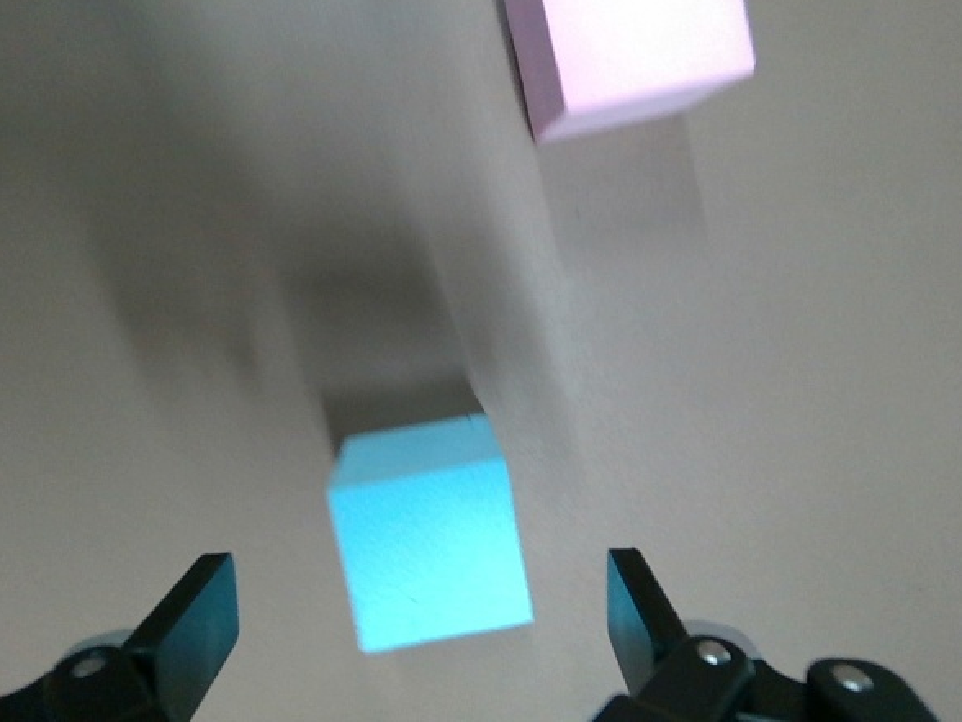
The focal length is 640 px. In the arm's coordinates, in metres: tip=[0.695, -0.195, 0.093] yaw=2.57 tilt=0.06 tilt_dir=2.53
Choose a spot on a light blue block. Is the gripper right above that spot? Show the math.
Light blue block: at (419, 496)
Where the gripper would land: (423, 511)
Offset right in the picture: about -0.001 m
Offset up in the picture: about 0.005 m
Picture right, in the arm's axes = (cos(yaw), sin(yaw)) = (cos(2.57), sin(2.57)) = (-0.841, 0.541)
Picture up, in the arm's axes = (-sin(yaw), cos(yaw)) = (-0.541, -0.841)
Move = offset right * picture right + offset up * picture up = -0.001 * (-0.841, 0.541) + 0.005 * (-0.541, -0.841) = (-0.002, -0.005) m
Goal = tip + move = (0.695, -0.195) + (-0.002, -0.005) = (0.693, -0.200) m
Length of the move = sqrt((-0.002)^2 + (-0.005)^2) = 0.005 m
Lined up (within 0.02 m)? 0.005 < 0.02, so yes
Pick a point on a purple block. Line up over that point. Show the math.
Purple block: at (630, 25)
Where the gripper would land: (423, 511)
Offset right in the picture: about 0.065 m
Offset up in the picture: about 0.148 m
Picture right, in the arm's axes = (cos(yaw), sin(yaw)) = (cos(2.57), sin(2.57)) = (-0.841, 0.541)
Picture up, in the arm's axes = (-sin(yaw), cos(yaw)) = (-0.541, -0.841)
Move = offset right * picture right + offset up * picture up = 0.065 * (-0.841, 0.541) + 0.148 * (-0.541, -0.841) = (-0.135, -0.089) m
Goal = tip + move = (0.695, -0.195) + (-0.135, -0.089) = (0.560, -0.284) m
Length of the move = sqrt((-0.135)^2 + (-0.089)^2) = 0.162 m
Lined up already (within 0.02 m)? 0.162 >= 0.02, so no
